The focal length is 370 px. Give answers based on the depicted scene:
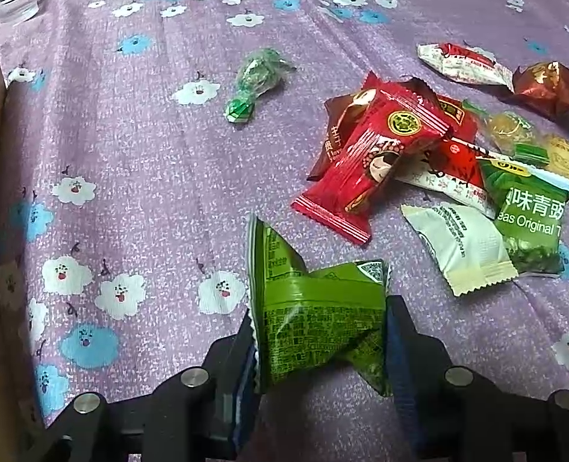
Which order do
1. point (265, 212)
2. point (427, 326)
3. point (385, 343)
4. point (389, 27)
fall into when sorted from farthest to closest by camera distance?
point (389, 27) > point (265, 212) > point (427, 326) > point (385, 343)

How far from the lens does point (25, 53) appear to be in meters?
0.23

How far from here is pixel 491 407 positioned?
63mm

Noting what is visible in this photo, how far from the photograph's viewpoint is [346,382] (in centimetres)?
11.8

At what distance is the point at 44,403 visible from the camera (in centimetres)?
9.8

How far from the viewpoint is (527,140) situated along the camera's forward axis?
15.7 cm

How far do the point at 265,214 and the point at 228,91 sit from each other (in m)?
0.09

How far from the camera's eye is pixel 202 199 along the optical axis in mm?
160

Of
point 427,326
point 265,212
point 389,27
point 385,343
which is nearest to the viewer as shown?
point 385,343

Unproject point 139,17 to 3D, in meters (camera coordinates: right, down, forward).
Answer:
(-0.124, -0.171, 0.252)

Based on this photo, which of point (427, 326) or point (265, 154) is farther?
point (265, 154)

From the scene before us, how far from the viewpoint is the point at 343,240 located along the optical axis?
15.0 cm

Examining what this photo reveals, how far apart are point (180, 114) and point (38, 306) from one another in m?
0.12

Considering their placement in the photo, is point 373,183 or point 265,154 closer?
point 373,183

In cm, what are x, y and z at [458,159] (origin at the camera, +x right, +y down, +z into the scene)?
(8.1, -3.3, 15.8)

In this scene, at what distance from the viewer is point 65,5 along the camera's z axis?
10.32 inches

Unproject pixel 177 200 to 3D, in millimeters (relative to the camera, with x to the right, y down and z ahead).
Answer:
(-47, -13, 159)

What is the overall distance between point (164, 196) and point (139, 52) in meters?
0.14

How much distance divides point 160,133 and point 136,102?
1.39 inches

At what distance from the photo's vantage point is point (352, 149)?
14.4 centimetres

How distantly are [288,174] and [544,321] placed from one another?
5.21 inches

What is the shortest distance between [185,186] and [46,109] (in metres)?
0.11
